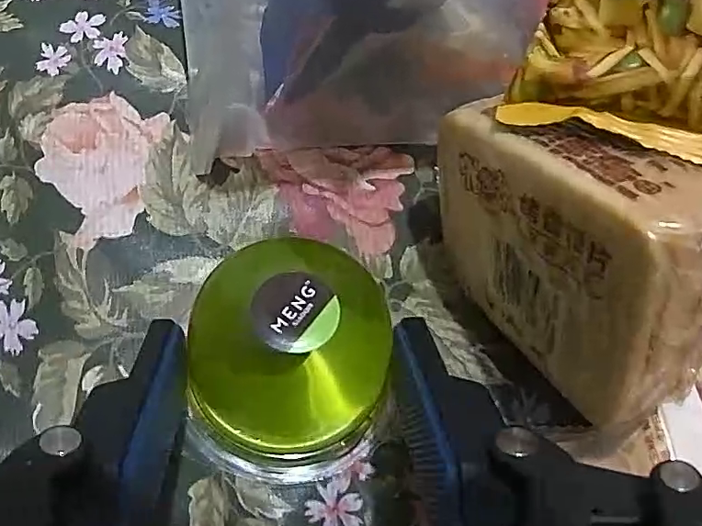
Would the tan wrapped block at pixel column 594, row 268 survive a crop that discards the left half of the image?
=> yes
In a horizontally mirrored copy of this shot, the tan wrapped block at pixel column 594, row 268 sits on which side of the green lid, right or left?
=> left
